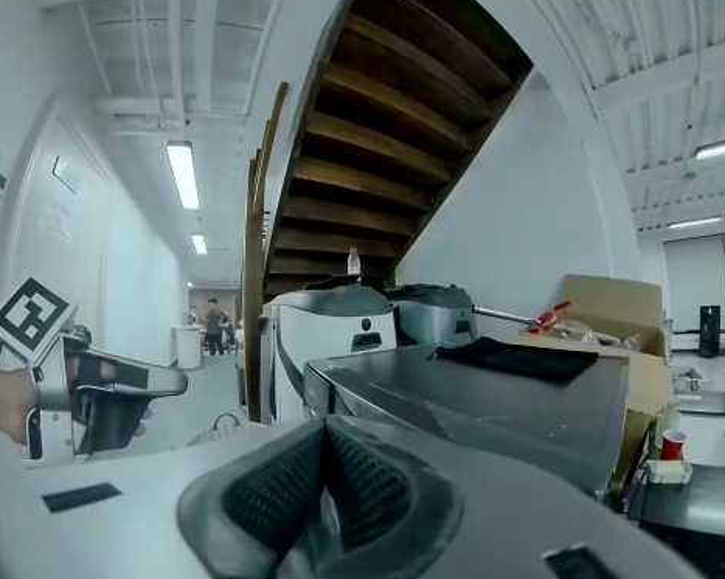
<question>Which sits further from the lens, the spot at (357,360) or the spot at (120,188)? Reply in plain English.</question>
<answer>That would be the spot at (120,188).</answer>
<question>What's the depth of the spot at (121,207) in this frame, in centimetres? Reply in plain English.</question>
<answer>Somewhere near 145 cm.</answer>
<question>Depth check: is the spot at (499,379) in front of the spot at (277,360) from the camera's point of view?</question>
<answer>Yes.</answer>
